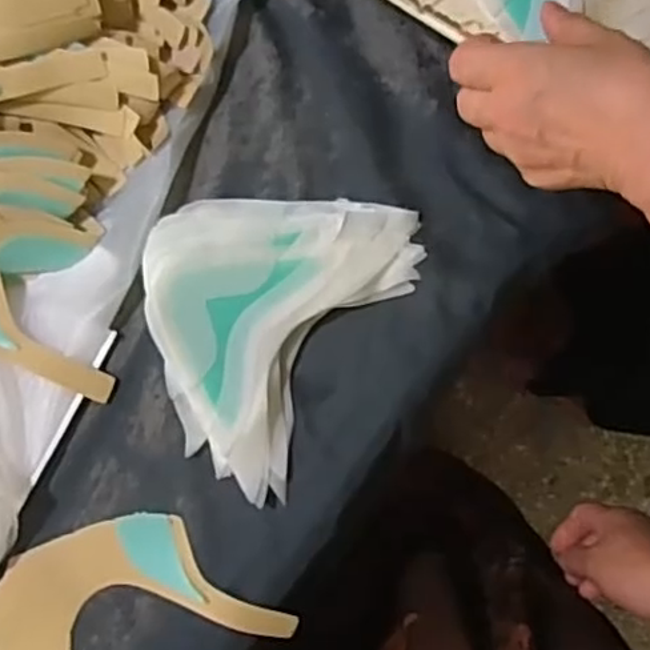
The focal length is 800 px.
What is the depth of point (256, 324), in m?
0.52
